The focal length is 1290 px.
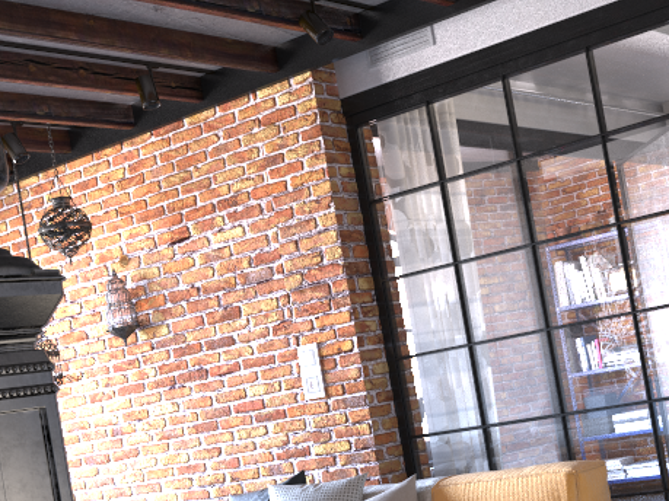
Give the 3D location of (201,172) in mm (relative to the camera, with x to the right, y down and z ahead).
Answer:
(-650, -382, 6602)

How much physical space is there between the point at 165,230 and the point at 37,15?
1.81 m

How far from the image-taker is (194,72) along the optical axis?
20.9 feet

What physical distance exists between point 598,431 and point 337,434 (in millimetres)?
1301

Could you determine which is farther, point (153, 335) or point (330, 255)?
point (153, 335)

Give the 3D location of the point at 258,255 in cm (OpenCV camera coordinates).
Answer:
(-36, 3, 636)

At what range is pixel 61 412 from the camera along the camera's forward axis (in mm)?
7371

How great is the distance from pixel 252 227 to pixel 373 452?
127 cm

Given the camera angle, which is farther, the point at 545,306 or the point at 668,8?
the point at 545,306

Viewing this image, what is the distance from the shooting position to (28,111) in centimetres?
637

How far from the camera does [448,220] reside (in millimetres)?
5859

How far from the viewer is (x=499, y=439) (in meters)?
5.70

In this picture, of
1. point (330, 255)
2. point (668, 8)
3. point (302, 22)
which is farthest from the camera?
point (330, 255)

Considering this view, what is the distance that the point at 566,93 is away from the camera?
5.46 metres

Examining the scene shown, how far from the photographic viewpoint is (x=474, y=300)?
578 cm

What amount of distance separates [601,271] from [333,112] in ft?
5.15

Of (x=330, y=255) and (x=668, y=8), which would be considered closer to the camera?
(x=668, y=8)

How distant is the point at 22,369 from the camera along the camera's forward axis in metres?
1.87

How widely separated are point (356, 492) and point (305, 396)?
807mm

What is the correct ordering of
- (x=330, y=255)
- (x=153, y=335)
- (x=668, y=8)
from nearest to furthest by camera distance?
(x=668, y=8), (x=330, y=255), (x=153, y=335)

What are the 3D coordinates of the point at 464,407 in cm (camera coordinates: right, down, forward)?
(59, 71, 582)

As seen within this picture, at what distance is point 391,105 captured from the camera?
6.06m

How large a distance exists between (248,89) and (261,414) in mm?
1567
